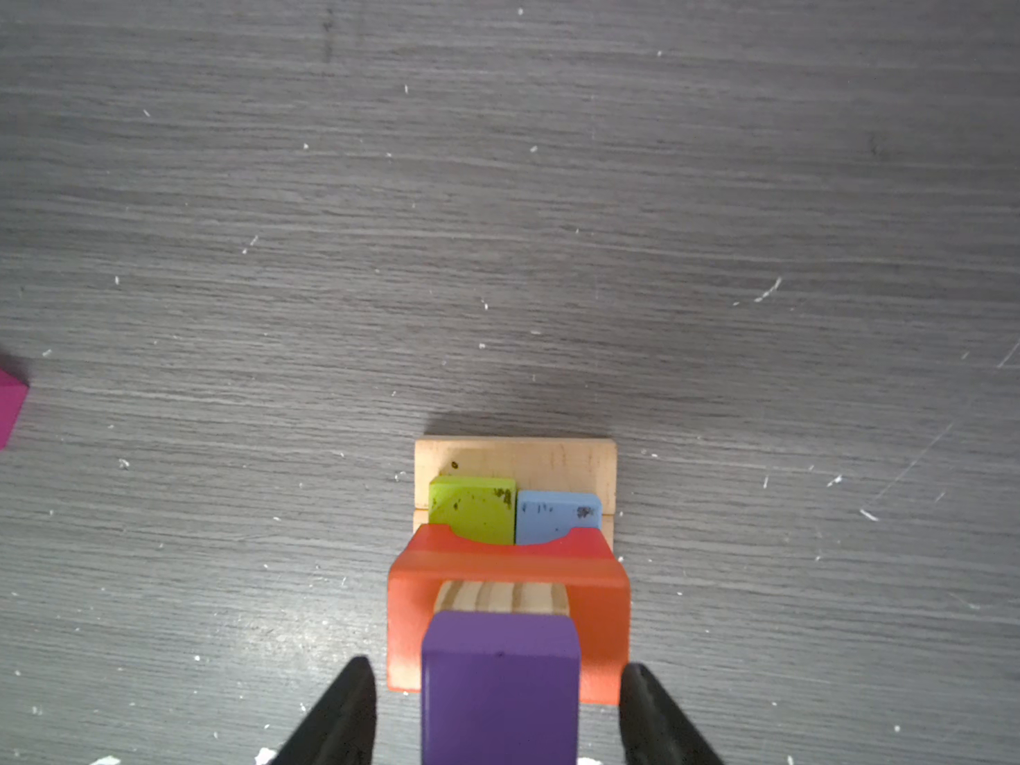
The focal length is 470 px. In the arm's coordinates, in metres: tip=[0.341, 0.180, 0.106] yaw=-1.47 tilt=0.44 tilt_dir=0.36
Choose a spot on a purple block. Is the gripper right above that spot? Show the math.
Purple block: pixel (501, 665)
Going straight down, the gripper lands at: (497, 683)
Gap right in the image ≈ 0.002 m
Gap up in the image ≈ 0.008 m
Image right, in the arm's axes = (cos(yaw), sin(yaw)) = (cos(-1.47), sin(-1.47)) = (0.101, -0.995)
Image up, in the arm's axes = (-sin(yaw), cos(yaw)) = (0.995, 0.101)
Move = gap right × image right + gap up × image up = 0.002 × (0.101, -0.995) + 0.008 × (0.995, 0.101) = (0.008, -0.001) m
New position = tip + move = (0.341, 0.180) + (0.008, -0.001) = (0.349, 0.179) m
Length of the move = √(0.008² + (-0.001)²) = 0.008 m
Lined up (within 0.02 m)? 0.008 < 0.02, so yes
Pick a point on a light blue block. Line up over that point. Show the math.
Light blue block: pixel (551, 512)
Going straight down, the gripper lands at: (497, 683)
Gap right in the image ≈ 0.011 m
Gap up in the image ≈ 0.018 m
Image right, in the arm's axes = (cos(yaw), sin(yaw)) = (cos(-1.47), sin(-1.47)) = (0.101, -0.995)
Image up, in the arm's axes = (-sin(yaw), cos(yaw)) = (0.995, 0.101)
Move = gap right × image right + gap up × image up = 0.011 × (0.101, -0.995) + 0.018 × (0.995, 0.101) = (0.019, -0.009) m
New position = tip + move = (0.341, 0.180) + (0.019, -0.009) = (0.360, 0.171) m
Length of the move = √(0.019² + (-0.009)²) = 0.021 m
Already lined up (within 0.02 m)? 0.021 ≥ 0.02, so no
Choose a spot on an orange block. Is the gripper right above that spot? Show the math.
Orange block: pixel (575, 561)
Going straight down, the gripper lands at: (497, 683)
Gap right in the image ≈ 0.016 m
Gap up in the image ≈ 0.013 m
Image right, in the arm's axes = (cos(yaw), sin(yaw)) = (cos(-1.47), sin(-1.47)) = (0.101, -0.995)
Image up, in the arm's axes = (-sin(yaw), cos(yaw)) = (0.995, 0.101)
Move = gap right × image right + gap up × image up = 0.016 × (0.101, -0.995) + 0.013 × (0.995, 0.101) = (0.015, -0.015) m
New position = tip + move = (0.341, 0.180) + (0.015, -0.015) = (0.356, 0.165) m
Length of the move = √(0.015² + (-0.015)²) = 0.021 m
Lined up (within 0.02 m)? 0.021 ≥ 0.02, so no
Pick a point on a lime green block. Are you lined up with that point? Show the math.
Lime green block: pixel (473, 504)
Going straight down, the gripper lands at: (497, 683)
Gap right in the image ≈ -0.016 m
Gap up in the image ≈ 0.021 m
Image right, in the arm's axes = (cos(yaw), sin(yaw)) = (cos(-1.47), sin(-1.47)) = (0.101, -0.995)
Image up, in the arm's axes = (-sin(yaw), cos(yaw)) = (0.995, 0.101)
Move = gap right × image right + gap up × image up = -0.016 × (0.101, -0.995) + 0.021 × (0.995, 0.101) = (0.019, 0.018) m
New position = tip + move = (0.341, 0.180) + (0.019, 0.018) = (0.360, 0.198) m
Length of the move = √(0.019² + 0.018²) = 0.026 m
Lined up (within 0.02 m)? 0.026 ≥ 0.02, so no
